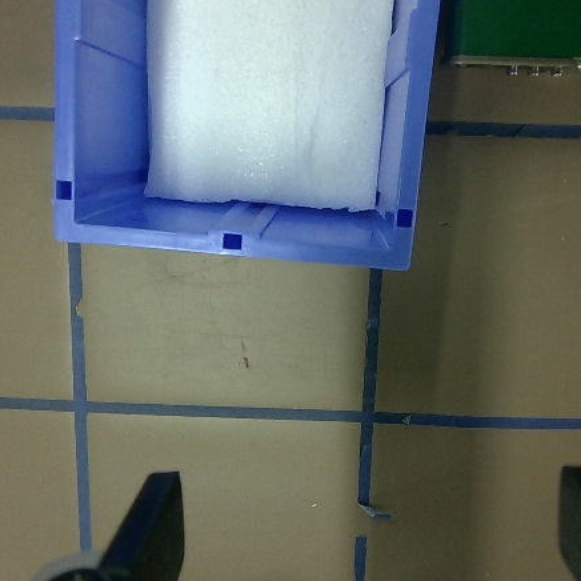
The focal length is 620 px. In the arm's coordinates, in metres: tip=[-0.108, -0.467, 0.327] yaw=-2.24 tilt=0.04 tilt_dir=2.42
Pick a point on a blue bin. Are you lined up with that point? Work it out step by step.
Blue bin: at (103, 207)
Spot straight below the gripper: (337, 269)
Gap right in the image ≈ -0.147 m
Gap up in the image ≈ 0.060 m
Image right, in the arm's axes = (cos(yaw), sin(yaw)) = (cos(-2.24), sin(-2.24)) = (-0.620, -0.784)
Image up, in the arm's axes = (-sin(yaw), cos(yaw)) = (0.784, -0.620)
Move = gap right × image right + gap up × image up = -0.147 × (-0.620, -0.784) + 0.060 × (0.784, -0.620) = (0.138, 0.078) m
Target = tip + move = (-0.108, -0.467) + (0.138, 0.078) = (0.030, -0.389) m
Length of the move = √(0.138² + 0.078²) = 0.159 m
Lined up (within 0.02 m)? 0.159 ≥ 0.02, so no
